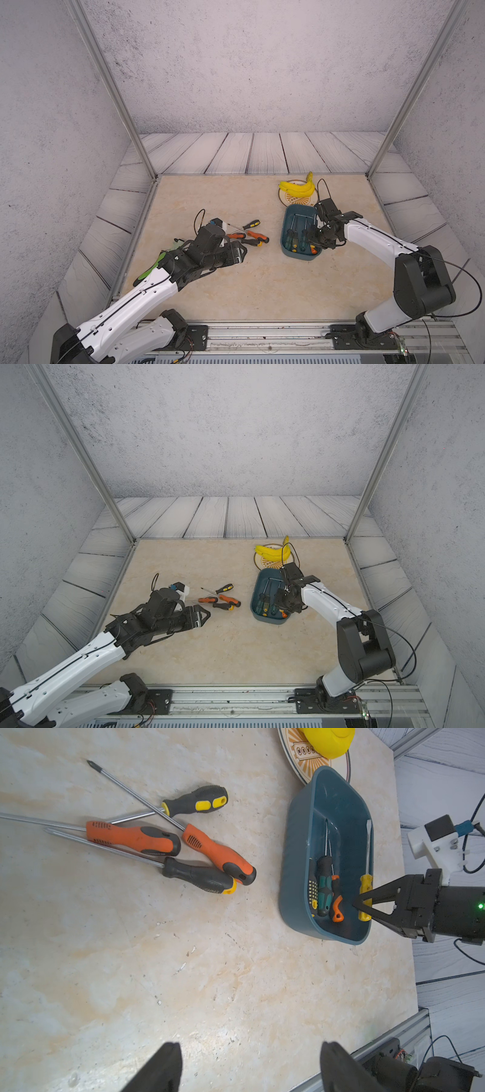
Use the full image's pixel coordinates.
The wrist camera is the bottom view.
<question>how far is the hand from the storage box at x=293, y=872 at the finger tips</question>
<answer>Approximately 0.251 metres.</answer>
